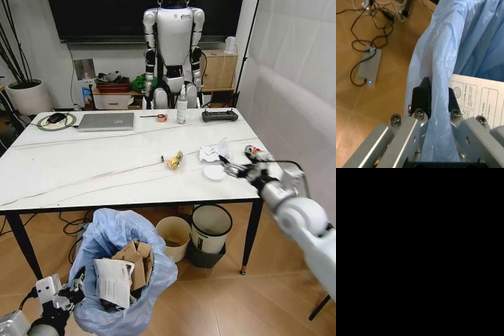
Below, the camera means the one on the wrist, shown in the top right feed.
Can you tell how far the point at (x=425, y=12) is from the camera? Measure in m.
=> 1.657 metres
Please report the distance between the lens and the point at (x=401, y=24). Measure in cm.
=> 135.6 centimetres
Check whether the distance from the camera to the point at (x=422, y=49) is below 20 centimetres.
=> yes
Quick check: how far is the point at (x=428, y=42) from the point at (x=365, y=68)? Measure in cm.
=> 91.8 centimetres
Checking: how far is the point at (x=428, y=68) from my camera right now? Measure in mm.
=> 127 millimetres
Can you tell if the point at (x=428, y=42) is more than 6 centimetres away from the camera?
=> yes
